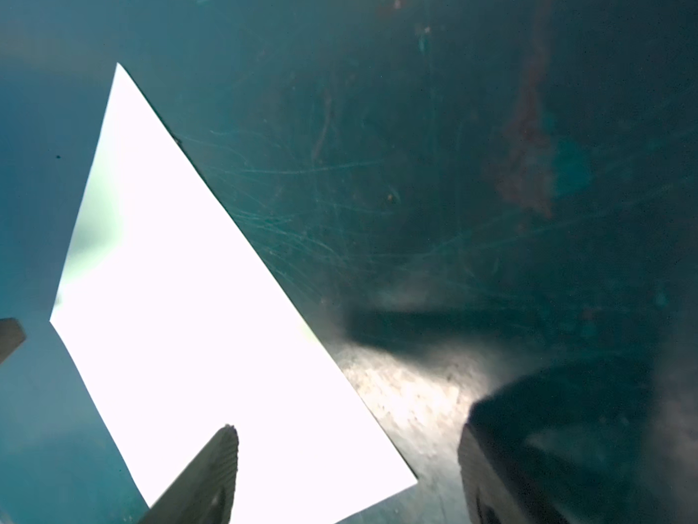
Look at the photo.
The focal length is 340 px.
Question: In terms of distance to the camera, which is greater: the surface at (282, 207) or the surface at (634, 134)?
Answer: the surface at (282, 207)

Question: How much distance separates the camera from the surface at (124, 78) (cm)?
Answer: 14.6cm

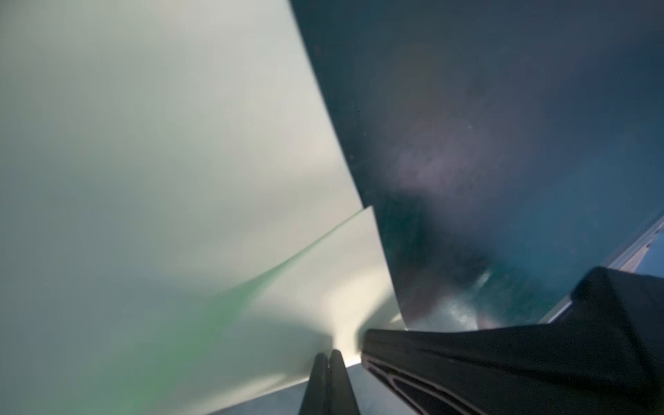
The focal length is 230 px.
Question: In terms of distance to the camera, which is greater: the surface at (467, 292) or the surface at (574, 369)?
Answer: the surface at (467, 292)

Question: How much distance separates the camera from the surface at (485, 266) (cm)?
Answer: 14.0cm

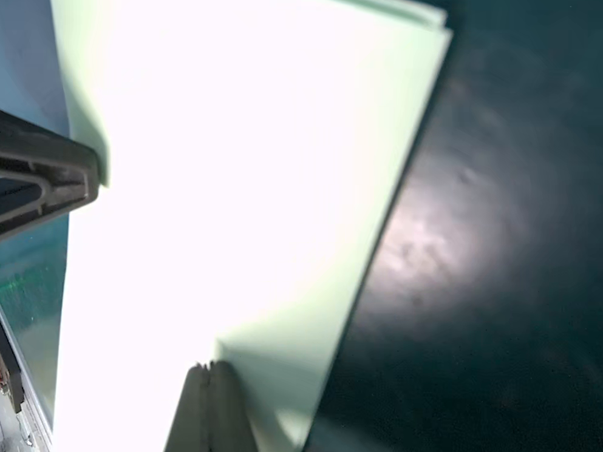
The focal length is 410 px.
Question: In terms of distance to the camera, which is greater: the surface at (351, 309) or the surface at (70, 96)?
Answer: the surface at (70, 96)

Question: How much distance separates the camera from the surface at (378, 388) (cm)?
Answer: 6.9cm

